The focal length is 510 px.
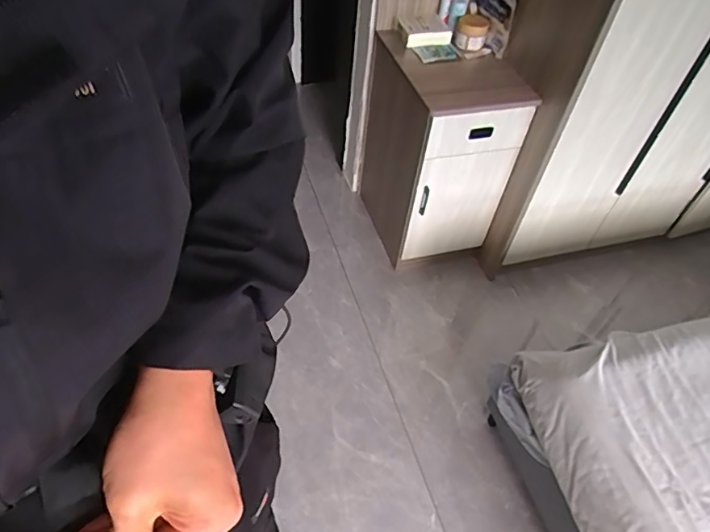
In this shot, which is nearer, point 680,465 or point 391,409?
point 680,465

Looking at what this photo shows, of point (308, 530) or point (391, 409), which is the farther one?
point (391, 409)

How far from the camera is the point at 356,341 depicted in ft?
5.49

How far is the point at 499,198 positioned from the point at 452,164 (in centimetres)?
28.5

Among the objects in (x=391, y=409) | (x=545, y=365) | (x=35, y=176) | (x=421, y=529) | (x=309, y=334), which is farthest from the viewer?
(x=309, y=334)

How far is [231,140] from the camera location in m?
0.37

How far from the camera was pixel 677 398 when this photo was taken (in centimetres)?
112.0

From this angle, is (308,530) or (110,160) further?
(308,530)

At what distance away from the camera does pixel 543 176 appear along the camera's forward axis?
157.6cm

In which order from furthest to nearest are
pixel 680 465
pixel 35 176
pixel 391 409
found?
pixel 391 409 > pixel 680 465 > pixel 35 176

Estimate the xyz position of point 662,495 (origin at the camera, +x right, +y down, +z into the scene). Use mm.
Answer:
(590, 440, 985)

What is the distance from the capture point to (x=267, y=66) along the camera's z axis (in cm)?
35.3

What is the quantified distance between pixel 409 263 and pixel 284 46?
61.56 inches

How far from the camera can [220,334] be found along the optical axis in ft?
1.05

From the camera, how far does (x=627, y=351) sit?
3.940 feet

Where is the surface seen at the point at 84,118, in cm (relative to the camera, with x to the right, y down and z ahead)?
(-10.7, -5.8, 20.3)

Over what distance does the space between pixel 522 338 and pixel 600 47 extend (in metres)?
0.93

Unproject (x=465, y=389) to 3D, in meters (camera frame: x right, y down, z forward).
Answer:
(0.346, 0.389, 1.615)

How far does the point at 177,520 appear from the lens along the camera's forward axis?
0.986 feet

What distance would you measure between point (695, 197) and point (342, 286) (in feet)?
4.31

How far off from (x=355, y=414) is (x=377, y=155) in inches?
34.88

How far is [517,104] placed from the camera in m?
1.45

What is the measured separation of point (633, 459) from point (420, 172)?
910 mm
